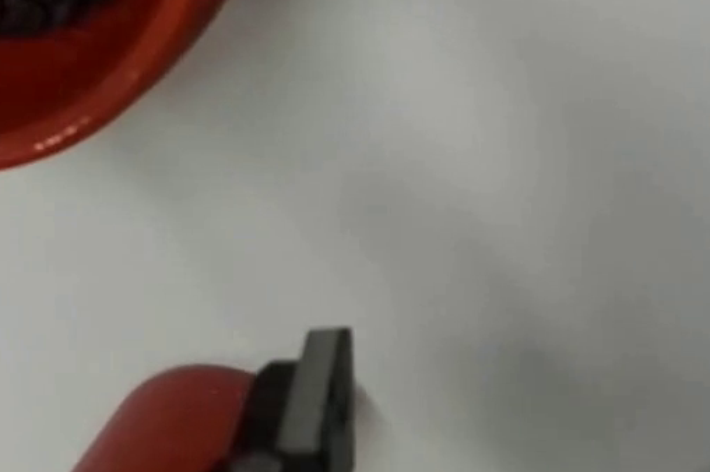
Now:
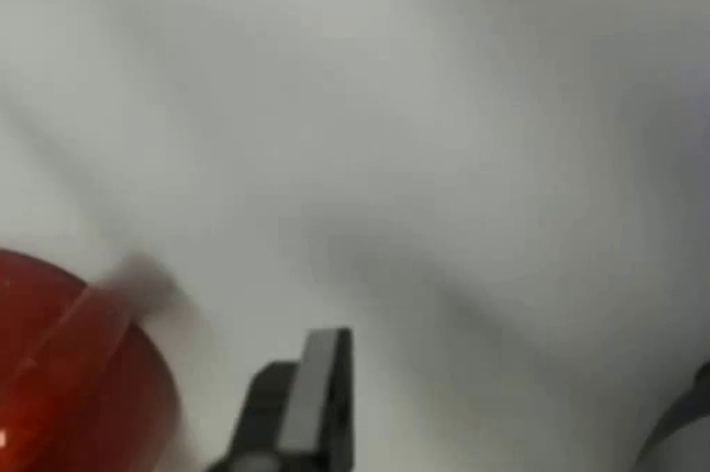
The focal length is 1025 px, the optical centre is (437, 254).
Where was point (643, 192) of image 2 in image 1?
out of view
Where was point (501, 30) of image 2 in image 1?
[628, 214]
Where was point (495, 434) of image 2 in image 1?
out of view
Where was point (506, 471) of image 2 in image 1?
out of view
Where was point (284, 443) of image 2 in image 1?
on the gripper
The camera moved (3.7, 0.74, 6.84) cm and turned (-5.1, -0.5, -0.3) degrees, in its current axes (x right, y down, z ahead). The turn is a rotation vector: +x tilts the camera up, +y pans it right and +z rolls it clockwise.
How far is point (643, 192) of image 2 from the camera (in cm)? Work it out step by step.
Match in image 1: out of view, so can't triangulate
Estimated depth ≈ 18.5 cm
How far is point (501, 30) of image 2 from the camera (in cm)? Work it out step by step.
Match in image 1: (628, 214)
Lens distortion: small
With the camera's turn undone = (628, 214) rotated by (5.1, 0.5, 0.3) degrees = (639, 123)
Parallax in x = 639 - 501 = 138 px
Pixels from centre = 639 - 437 = 202 px
Depth = (focal length * move right - pixels from centre * move ahead) / parallax = (1025 * 3.7 - 202 * 6.84) / 138 = (3792.5 - 1381.68) / 138 = 2410.82 / 138 = 17.5 cm
